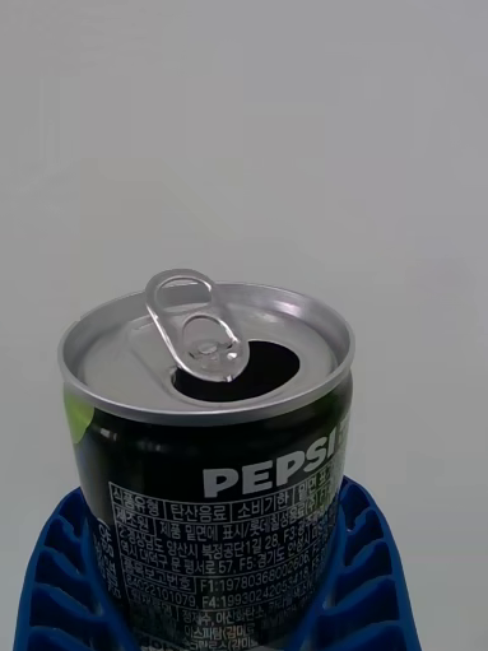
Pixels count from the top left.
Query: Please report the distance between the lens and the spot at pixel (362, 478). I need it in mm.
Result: 273 mm from the camera.
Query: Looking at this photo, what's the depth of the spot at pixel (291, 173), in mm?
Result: Roughly 215 mm.
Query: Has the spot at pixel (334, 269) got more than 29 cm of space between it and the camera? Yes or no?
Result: no
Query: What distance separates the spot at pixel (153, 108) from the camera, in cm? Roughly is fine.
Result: Estimated at 20 cm.
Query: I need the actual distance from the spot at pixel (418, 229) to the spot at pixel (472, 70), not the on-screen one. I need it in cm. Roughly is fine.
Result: About 7 cm, straight-line.
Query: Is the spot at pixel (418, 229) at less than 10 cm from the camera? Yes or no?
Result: no
